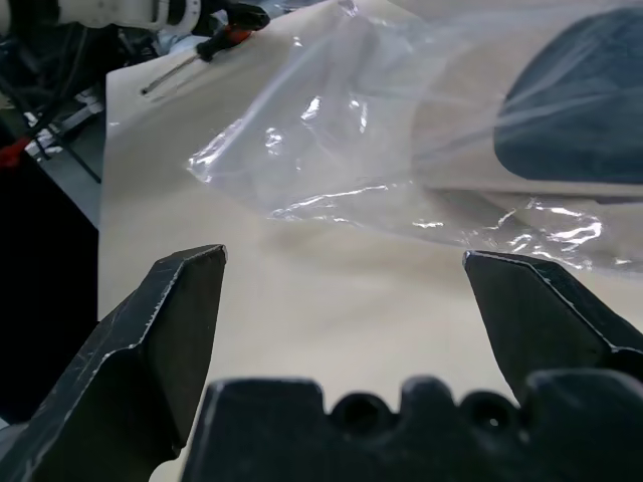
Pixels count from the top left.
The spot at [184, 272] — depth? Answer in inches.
2.8 in

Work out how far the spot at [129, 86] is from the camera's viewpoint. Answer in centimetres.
48.8 cm

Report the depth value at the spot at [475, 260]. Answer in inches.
3.9 in

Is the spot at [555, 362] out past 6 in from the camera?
no

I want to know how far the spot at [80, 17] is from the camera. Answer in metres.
0.364 m

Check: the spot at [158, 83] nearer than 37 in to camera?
yes

